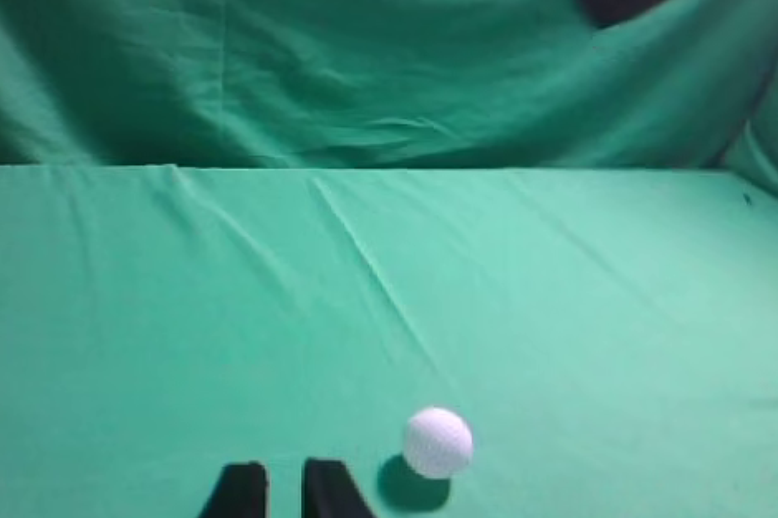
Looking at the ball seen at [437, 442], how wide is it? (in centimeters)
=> 3.8 centimeters
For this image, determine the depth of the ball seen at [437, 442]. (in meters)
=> 0.452 meters
